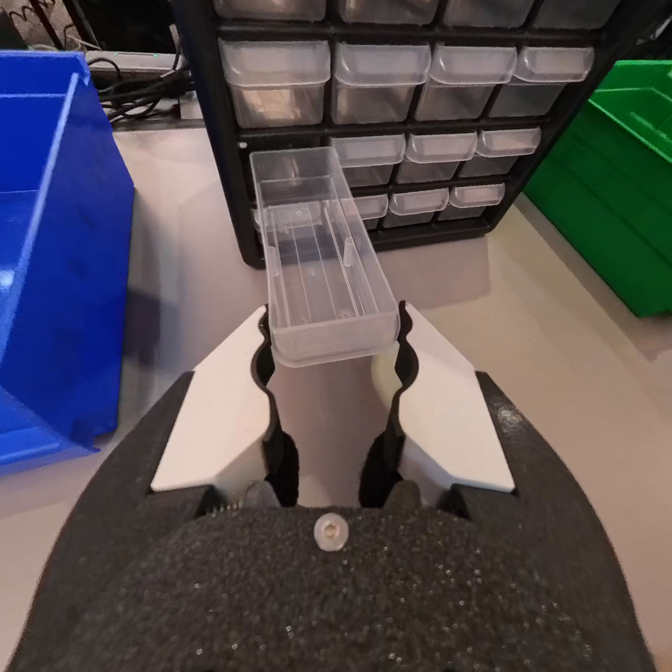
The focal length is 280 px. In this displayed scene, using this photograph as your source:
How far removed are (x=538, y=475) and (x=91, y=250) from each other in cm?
26.0

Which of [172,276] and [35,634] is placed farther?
[172,276]

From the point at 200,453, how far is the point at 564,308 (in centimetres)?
33.9

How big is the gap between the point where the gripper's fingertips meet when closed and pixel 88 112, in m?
0.253

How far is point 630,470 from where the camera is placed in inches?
8.23

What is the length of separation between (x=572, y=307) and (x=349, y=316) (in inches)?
10.31

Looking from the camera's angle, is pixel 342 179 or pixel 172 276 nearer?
pixel 342 179

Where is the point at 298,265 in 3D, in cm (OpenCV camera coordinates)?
(-2.1, -4.0, 16.0)

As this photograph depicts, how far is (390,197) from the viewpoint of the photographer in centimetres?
24.6

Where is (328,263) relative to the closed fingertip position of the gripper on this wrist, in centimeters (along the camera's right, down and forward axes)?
(-0.4, -2.8, 1.0)

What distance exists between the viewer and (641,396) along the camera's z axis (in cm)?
24.0

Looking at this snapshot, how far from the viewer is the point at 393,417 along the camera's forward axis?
0.249 ft

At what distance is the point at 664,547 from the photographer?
18.7 cm

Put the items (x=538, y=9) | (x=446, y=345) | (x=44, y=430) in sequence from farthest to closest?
(x=538, y=9)
(x=44, y=430)
(x=446, y=345)

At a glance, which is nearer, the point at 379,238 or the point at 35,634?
the point at 35,634

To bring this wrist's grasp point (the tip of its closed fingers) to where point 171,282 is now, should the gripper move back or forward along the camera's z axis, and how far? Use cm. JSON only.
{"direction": "forward", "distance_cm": 9.9}

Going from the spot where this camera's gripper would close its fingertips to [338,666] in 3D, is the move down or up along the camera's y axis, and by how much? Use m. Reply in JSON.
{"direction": "down", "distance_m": 0.058}

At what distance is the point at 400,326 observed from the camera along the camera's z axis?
0.124 metres

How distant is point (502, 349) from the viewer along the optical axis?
0.250 m

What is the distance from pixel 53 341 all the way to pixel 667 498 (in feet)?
1.307

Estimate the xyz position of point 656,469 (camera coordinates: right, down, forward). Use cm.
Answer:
(24.0, 10.0, 21.1)

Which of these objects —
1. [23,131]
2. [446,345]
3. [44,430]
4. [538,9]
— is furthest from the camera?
[23,131]

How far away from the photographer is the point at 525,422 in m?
0.075

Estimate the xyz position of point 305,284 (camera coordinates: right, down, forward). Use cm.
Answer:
(-1.7, -2.9, 15.7)

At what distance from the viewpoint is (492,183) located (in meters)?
0.263

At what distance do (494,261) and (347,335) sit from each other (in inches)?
10.15

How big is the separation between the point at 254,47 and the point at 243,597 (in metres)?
0.208
